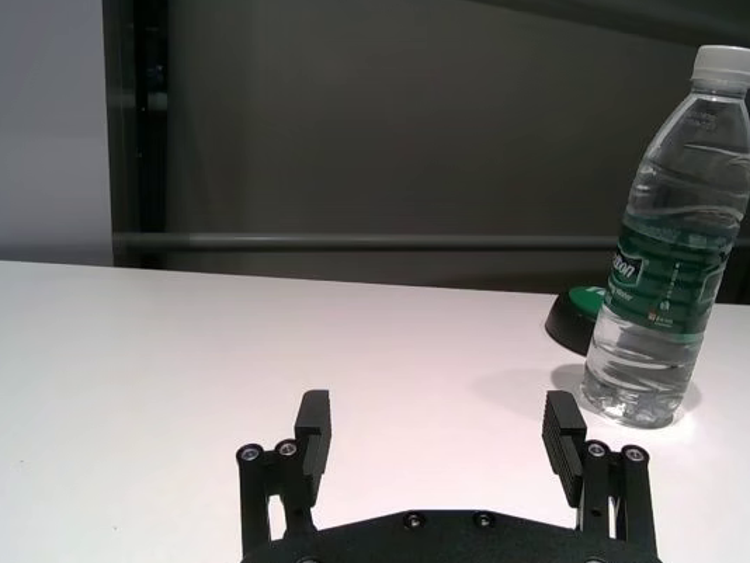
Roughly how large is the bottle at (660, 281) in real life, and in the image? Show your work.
Physical size ≈ 21.1 cm
Endpoints: (615, 419), (738, 48)
Size in pixels = √((738 − 615)² + (419 − 48)²) = 391 px
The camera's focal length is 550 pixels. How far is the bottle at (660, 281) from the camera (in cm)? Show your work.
Depth = focal length × physical size ÷ size in pixels = 550 × 21.1 ÷ 391 = 29.7 cm
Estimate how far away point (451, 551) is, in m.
0.099
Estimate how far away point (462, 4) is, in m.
0.850
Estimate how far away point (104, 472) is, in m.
0.237
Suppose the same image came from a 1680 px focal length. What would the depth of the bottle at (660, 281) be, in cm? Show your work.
Depth = focal length × physical size ÷ size in pixels = 1680 × 21.1 ÷ 391 = 90.7 cm
